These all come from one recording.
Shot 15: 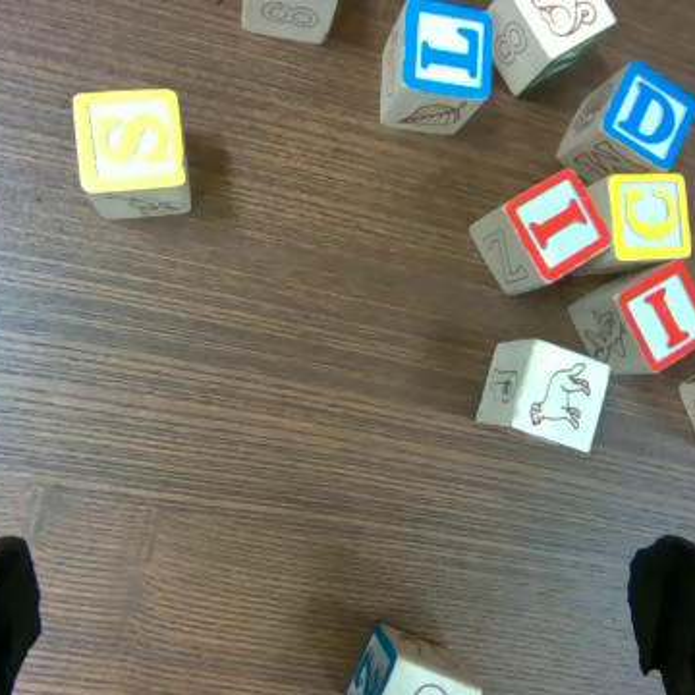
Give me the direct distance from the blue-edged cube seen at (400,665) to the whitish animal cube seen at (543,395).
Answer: about 3.7 inches
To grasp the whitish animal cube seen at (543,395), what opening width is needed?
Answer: about 1.5 inches
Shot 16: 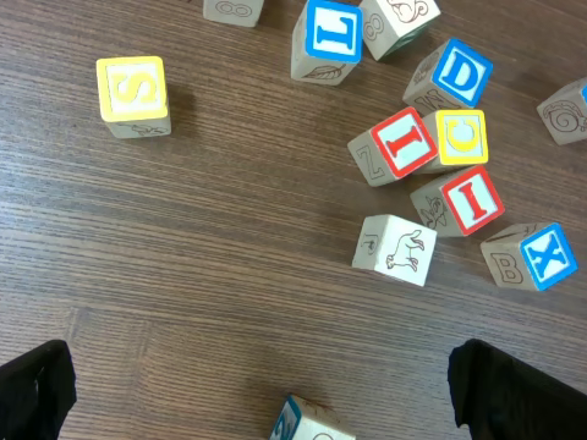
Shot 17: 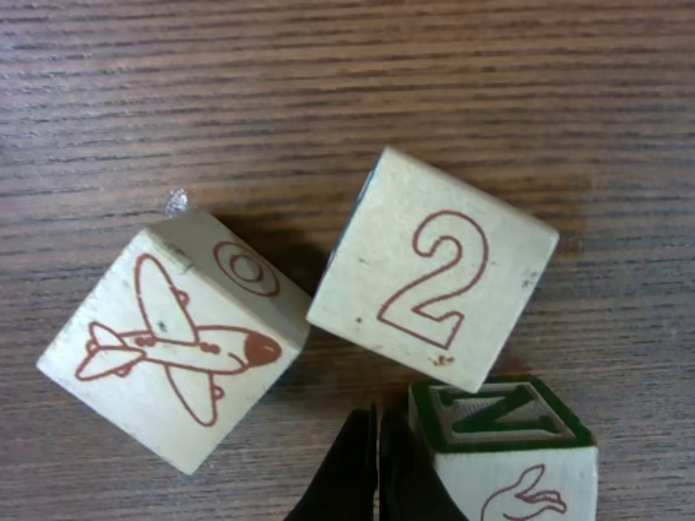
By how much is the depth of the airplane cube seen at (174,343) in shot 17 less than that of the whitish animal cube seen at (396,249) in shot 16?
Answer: 5.1 inches
